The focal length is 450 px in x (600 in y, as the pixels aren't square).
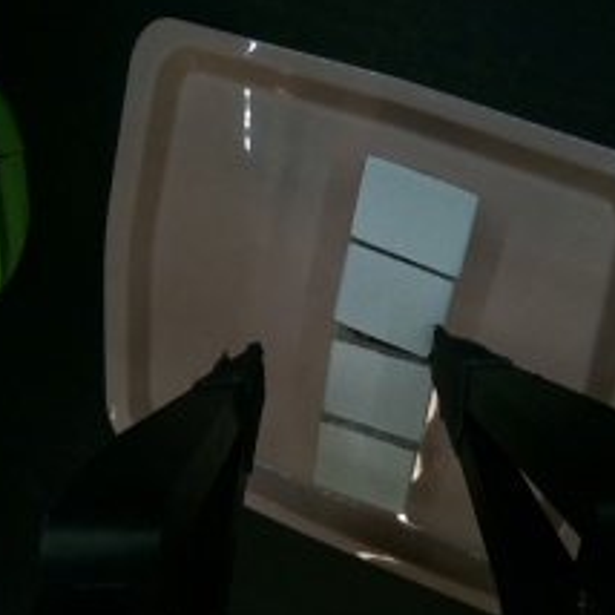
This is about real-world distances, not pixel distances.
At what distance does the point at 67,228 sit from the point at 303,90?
0.384 feet

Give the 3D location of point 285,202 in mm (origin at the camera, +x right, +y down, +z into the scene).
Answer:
(-8, -30, 173)

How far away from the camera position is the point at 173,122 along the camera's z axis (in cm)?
18.0

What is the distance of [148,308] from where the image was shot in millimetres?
199

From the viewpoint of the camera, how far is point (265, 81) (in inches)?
6.55

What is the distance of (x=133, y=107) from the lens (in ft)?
0.584

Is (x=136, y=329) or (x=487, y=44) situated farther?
(x=136, y=329)

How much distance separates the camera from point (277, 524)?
0.673 ft

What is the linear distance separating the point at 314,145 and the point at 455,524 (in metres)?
0.126

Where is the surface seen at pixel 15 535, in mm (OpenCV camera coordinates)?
(-158, 93, 250)

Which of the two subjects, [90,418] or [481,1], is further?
[90,418]

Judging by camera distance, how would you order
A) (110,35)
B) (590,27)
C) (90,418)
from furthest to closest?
(90,418) → (110,35) → (590,27)

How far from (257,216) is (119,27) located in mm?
79

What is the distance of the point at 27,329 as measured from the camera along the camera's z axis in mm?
221

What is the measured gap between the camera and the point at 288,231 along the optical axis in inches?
6.86

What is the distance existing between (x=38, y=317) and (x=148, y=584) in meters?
0.181

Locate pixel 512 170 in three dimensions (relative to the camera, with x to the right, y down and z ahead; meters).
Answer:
(0.069, -0.034, 0.148)

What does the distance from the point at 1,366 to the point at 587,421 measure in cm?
25.3

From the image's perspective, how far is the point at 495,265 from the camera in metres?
0.156

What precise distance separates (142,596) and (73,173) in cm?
16.6

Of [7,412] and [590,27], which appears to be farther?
[7,412]

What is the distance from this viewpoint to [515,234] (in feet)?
0.498

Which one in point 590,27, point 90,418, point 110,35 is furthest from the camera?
point 90,418
